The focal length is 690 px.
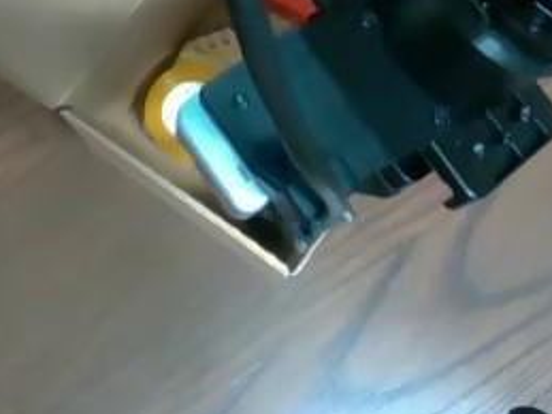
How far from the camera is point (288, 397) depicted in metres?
0.409

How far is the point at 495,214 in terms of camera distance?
0.434 metres

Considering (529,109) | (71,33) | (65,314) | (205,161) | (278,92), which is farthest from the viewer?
(65,314)

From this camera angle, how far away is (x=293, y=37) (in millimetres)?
225

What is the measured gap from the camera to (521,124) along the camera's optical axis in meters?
0.260

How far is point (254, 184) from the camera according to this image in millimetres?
216

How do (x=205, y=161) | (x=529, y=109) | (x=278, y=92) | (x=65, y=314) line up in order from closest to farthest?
1. (x=278, y=92)
2. (x=205, y=161)
3. (x=529, y=109)
4. (x=65, y=314)

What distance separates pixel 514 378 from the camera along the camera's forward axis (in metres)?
0.422

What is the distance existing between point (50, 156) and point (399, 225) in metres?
0.216

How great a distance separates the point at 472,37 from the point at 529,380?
10.60 inches

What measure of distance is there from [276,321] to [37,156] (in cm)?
17.7

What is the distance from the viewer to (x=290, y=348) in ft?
1.355

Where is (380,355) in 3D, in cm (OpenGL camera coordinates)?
(5.8, -8.6, -41.7)

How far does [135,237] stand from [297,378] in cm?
12.6

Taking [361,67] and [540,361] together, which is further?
[540,361]

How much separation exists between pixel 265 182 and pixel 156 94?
197 mm

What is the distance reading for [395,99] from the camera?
9.19 inches

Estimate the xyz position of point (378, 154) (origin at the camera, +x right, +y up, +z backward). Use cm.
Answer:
(3.1, 1.6, -22.5)

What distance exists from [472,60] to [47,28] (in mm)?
205

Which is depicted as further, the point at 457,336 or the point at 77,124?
the point at 457,336

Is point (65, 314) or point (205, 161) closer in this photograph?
point (205, 161)

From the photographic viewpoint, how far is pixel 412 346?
1.376 feet

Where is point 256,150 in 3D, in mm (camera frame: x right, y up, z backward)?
(-7, 17, -216)
